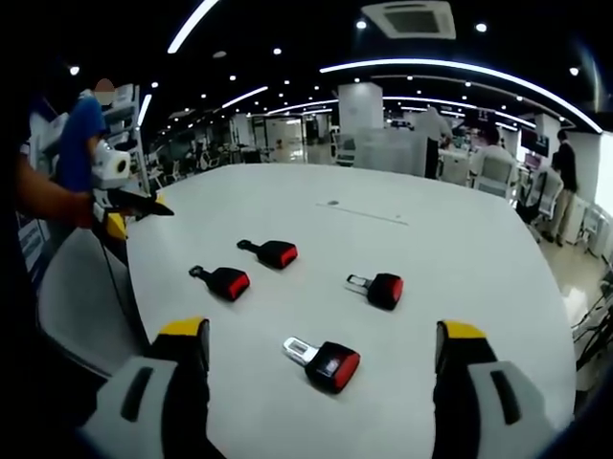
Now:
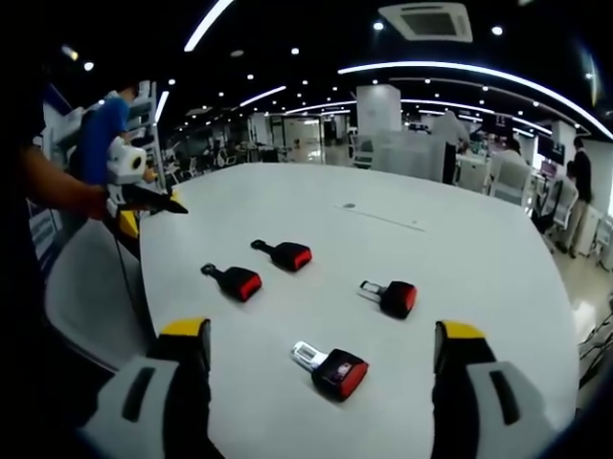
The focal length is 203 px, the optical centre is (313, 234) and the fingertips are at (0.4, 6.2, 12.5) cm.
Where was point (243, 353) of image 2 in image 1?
[236, 352]
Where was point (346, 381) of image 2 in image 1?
[339, 372]
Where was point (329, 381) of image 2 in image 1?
[323, 373]
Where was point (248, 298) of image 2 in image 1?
[237, 298]
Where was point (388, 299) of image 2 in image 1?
[375, 291]
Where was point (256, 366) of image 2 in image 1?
[249, 364]
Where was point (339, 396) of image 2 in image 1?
[334, 388]
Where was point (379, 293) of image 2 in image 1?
[366, 285]
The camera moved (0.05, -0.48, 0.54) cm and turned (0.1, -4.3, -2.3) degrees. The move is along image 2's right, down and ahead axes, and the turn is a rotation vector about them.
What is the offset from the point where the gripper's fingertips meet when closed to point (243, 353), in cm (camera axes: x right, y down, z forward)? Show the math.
In image 1: (236, 352)
Lens distortion: too large to triangulate
Depth ~ 21.7 cm
Right of the camera ~ -9.0 cm
Down from the camera ~ 15.2 cm
From the fingertips = (right, down, depth) - fingertips = (-9.0, 15.2, 21.7) - (0.4, 6.2, 12.5) = (-9.4, 9.0, 9.2) cm
Between the fingers? no
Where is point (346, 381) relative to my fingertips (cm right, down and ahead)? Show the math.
In image 1: (339, 372)
Lens distortion: too large to triangulate
Depth ~ 15.9 cm
Right of the camera ~ 3.2 cm
Down from the camera ~ 14.3 cm
From the fingertips = (right, down, depth) - fingertips = (3.2, 14.3, 15.9) - (0.4, 6.2, 12.5) = (2.8, 8.1, 3.4) cm
Between the fingers? no
